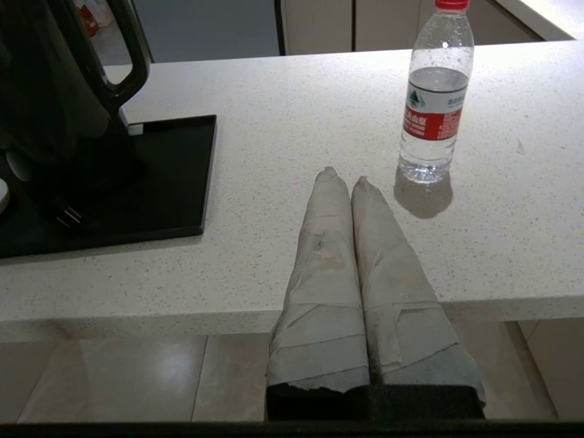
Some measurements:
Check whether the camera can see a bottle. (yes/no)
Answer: yes
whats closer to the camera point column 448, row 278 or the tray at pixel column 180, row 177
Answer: point column 448, row 278
